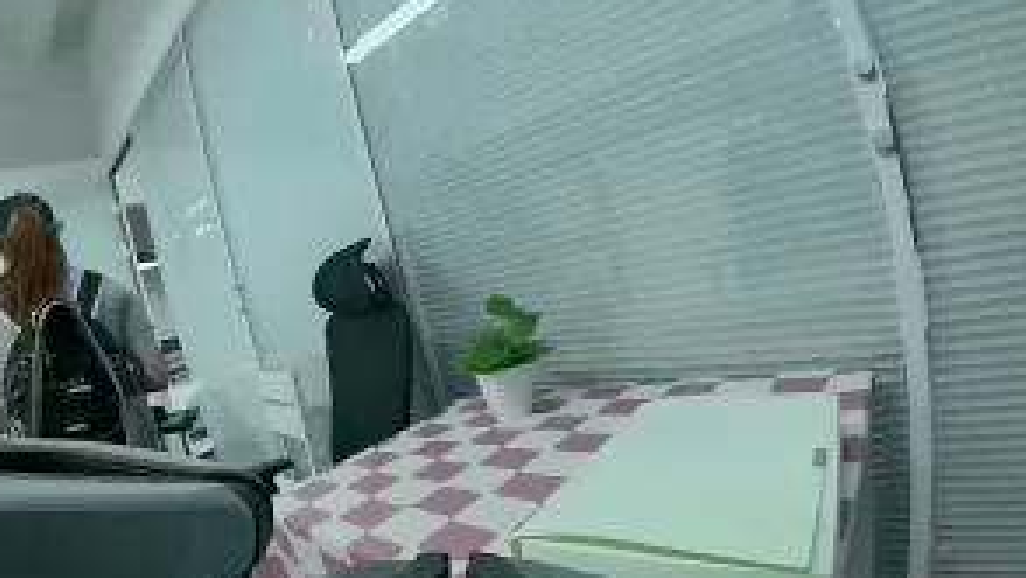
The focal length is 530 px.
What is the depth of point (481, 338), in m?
0.993
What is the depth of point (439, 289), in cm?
130.8
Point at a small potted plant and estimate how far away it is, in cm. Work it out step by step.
Location: (505, 348)
Endpoints: (488, 406), (527, 312)
Apparent size = √((527 − 488)² + (406 − 312)²) = 102 px
True size ≈ 18.5 cm
Depth = focal length × true size / apparent size = 530 × 18.5 / 102 = 96.1 cm
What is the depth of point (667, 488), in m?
0.445
